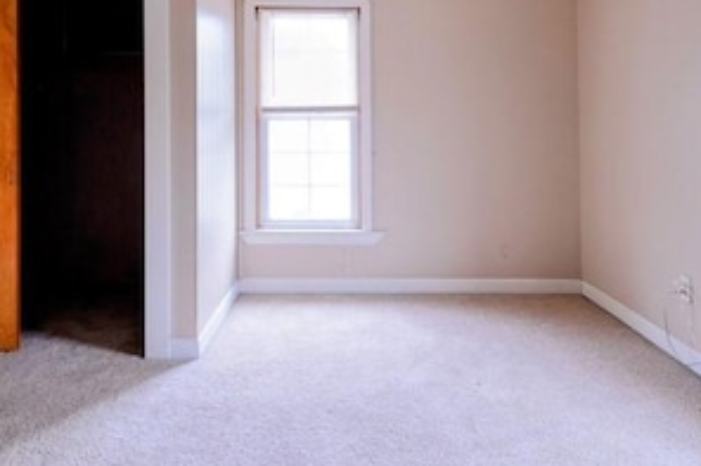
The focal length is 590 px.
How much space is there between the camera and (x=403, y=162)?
4.20 metres

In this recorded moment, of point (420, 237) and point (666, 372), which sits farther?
point (420, 237)

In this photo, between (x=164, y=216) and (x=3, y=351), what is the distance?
42.9 inches

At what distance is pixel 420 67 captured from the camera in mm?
4131

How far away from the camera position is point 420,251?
14.0 ft

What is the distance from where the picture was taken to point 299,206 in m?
4.21

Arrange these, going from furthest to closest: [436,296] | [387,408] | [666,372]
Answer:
[436,296] → [666,372] → [387,408]

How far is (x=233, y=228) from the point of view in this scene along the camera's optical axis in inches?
155

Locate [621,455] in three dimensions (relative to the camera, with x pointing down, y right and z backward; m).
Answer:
(0.74, 0.89, -2.23)

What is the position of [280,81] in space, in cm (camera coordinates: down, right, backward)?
(-108, -52, -408)

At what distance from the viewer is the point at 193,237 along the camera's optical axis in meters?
2.90

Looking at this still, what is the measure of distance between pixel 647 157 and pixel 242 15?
2602 mm

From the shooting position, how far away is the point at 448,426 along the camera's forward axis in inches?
93.0

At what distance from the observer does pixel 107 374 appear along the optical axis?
2.69m

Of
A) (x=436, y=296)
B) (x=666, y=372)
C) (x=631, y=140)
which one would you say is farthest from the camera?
(x=436, y=296)

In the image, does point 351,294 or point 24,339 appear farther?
point 351,294

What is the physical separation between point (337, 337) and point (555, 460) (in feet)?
4.58

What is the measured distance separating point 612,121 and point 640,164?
1.40 ft

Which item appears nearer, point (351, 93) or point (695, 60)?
point (695, 60)

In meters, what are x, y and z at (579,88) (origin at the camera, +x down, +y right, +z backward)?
(-1.01, 1.52, -4.22)

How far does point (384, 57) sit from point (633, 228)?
6.10 feet

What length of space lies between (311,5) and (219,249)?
1.80 meters

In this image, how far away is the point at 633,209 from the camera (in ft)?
11.9
